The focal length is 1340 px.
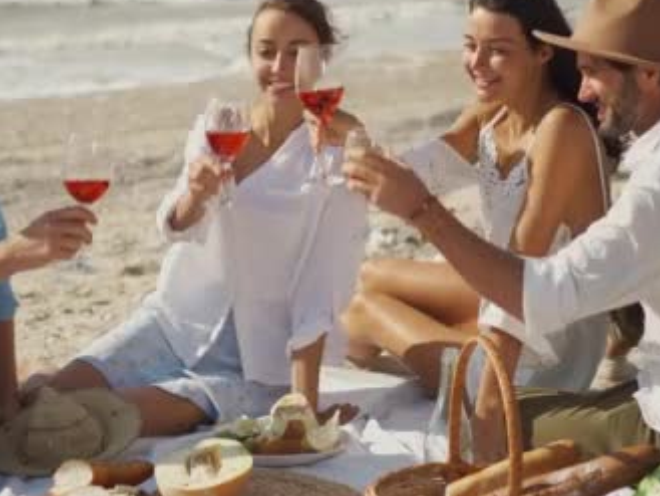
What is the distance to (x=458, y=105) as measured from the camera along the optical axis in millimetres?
14062

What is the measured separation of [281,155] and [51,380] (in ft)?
4.53

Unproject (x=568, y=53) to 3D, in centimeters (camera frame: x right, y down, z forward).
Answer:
(93, -76, 522)

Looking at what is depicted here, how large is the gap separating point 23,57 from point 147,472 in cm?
1480

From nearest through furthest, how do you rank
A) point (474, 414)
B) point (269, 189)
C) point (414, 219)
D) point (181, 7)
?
point (414, 219)
point (474, 414)
point (269, 189)
point (181, 7)

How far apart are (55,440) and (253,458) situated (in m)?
0.76

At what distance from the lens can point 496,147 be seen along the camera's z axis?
17.8ft

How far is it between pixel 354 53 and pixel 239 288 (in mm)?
14305

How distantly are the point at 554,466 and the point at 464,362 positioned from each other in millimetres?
446

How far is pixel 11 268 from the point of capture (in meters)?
4.60

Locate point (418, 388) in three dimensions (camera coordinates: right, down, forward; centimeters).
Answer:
(40, 64, 614)

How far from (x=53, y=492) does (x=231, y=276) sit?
58.6 inches

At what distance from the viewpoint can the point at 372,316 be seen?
21.0 ft

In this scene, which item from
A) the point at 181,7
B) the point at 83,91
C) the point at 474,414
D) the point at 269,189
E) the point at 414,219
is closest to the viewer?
the point at 414,219

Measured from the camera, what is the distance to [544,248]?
4878 mm

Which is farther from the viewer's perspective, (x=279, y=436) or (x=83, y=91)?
(x=83, y=91)

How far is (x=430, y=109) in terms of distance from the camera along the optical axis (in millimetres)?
13888

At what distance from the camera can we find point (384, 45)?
20.9 meters

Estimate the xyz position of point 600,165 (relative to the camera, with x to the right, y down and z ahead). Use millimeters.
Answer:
(992, -302, 4937)

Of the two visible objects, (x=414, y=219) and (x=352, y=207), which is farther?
(x=352, y=207)

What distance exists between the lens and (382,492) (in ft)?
13.9

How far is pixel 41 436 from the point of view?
16.8ft

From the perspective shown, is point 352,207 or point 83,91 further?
point 83,91
